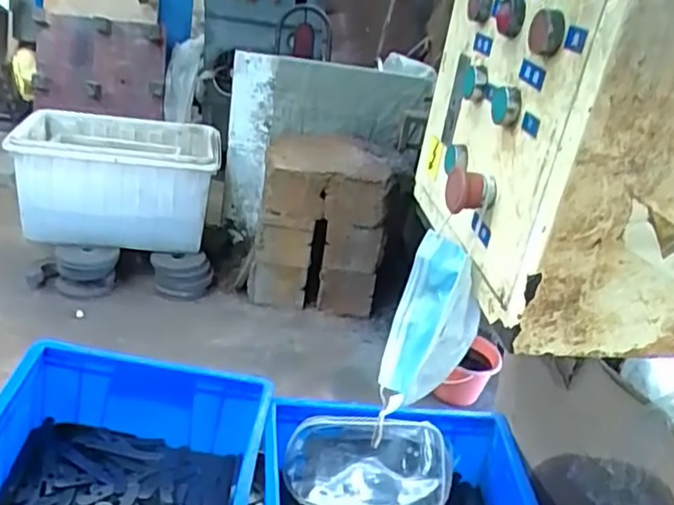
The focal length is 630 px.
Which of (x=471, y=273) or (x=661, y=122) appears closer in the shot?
(x=661, y=122)

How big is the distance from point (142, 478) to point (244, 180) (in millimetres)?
1898

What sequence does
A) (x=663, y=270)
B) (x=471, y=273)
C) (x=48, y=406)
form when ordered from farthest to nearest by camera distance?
(x=48, y=406), (x=471, y=273), (x=663, y=270)

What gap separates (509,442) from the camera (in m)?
0.769

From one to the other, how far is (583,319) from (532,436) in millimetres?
334

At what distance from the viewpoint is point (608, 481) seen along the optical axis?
609mm

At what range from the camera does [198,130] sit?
2.390 metres

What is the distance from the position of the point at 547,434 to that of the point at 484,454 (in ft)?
0.410

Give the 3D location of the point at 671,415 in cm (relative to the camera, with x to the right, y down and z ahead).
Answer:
(27.8, 13.5, 52.8)

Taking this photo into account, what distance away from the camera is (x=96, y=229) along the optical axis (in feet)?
6.696

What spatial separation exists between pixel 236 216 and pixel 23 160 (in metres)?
0.765

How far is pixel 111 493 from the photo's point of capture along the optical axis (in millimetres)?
717

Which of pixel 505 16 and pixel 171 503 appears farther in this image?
pixel 171 503

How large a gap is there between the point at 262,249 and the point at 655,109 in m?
1.878

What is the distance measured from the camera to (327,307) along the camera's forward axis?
223.8 centimetres

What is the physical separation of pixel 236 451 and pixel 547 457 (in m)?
0.397

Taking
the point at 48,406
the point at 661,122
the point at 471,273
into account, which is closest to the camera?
the point at 661,122

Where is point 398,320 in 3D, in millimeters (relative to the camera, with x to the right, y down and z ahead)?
(60, 65, 613)

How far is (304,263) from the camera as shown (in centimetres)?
217.4

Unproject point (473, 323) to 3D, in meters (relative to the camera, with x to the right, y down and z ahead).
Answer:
(0.115, 0.060, 0.535)

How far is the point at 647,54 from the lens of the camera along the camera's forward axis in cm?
37.0

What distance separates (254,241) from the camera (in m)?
2.235

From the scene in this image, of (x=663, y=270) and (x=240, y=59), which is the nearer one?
(x=663, y=270)
